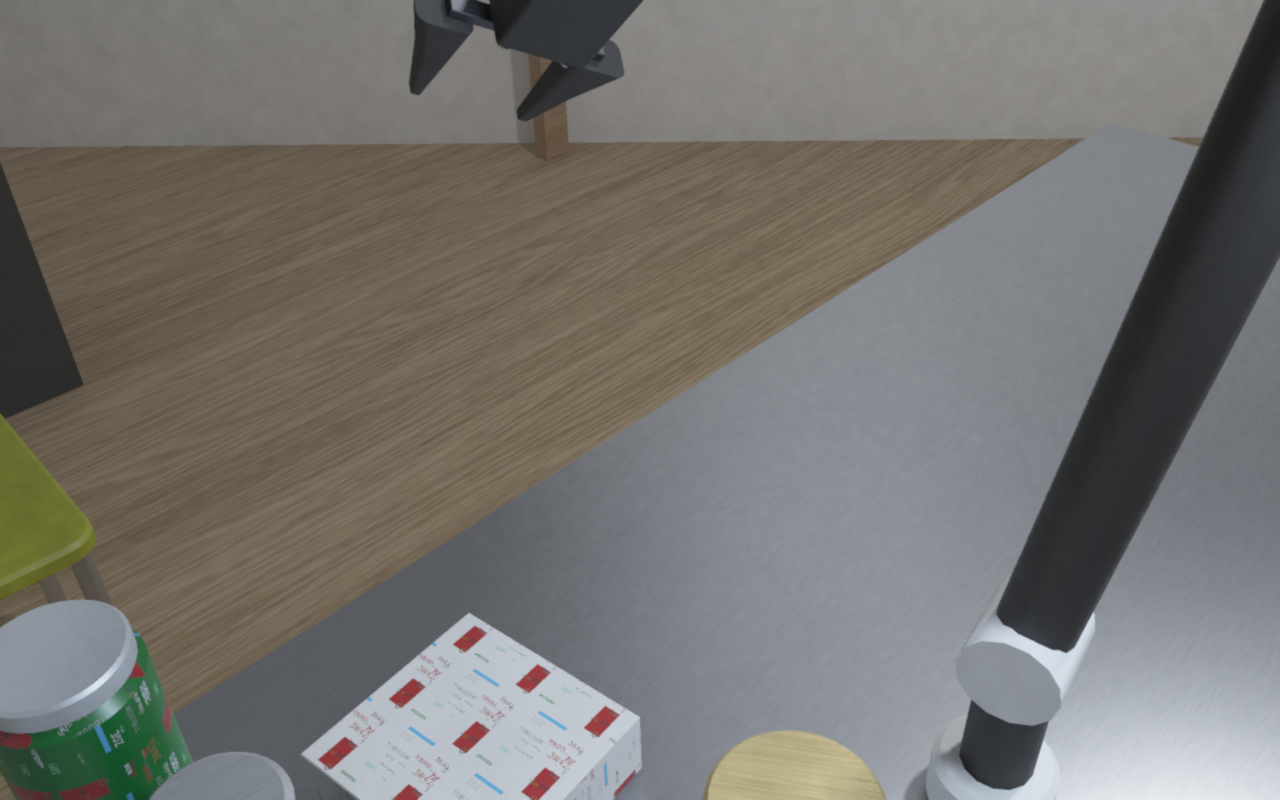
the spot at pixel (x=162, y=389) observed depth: 2504 mm
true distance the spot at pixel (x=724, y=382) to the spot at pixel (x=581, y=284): 1878 mm
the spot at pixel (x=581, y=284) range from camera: 2844 mm
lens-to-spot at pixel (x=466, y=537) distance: 843 mm
